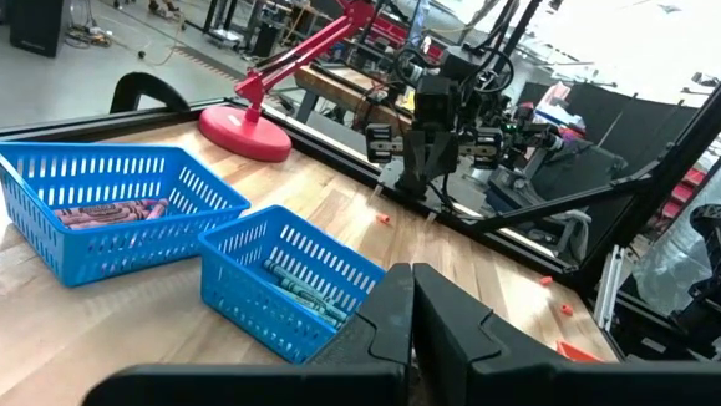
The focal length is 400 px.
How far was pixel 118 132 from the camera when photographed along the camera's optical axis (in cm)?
49.7

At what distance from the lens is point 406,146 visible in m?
0.543

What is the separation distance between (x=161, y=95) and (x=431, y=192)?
18.71 inches

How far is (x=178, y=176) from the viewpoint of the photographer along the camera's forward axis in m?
0.408

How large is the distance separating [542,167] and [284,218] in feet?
9.619

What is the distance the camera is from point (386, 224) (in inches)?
24.40

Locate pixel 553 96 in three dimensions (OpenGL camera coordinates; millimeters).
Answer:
(2232, 1230, -4590)

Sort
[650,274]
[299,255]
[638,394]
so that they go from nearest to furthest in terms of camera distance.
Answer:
[638,394] < [299,255] < [650,274]

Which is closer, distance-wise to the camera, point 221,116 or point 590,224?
point 221,116

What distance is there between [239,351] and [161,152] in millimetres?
215

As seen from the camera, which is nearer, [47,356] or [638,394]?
[638,394]

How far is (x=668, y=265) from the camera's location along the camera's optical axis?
2.272 meters

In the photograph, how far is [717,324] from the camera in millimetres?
687

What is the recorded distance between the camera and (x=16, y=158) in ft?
0.992

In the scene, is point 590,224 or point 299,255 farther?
point 590,224

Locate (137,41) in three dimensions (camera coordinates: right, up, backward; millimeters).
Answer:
(-2290, 1657, -4250)

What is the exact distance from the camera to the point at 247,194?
51.2 cm

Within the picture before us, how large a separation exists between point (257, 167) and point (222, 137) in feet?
0.230

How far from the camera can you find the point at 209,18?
18.827ft

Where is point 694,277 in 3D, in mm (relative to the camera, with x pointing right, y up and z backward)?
(1806, -401, -2081)

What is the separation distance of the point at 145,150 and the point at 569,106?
16.122ft

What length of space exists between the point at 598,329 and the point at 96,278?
0.669 metres

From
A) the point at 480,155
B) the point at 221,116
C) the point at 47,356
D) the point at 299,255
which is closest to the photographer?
the point at 47,356
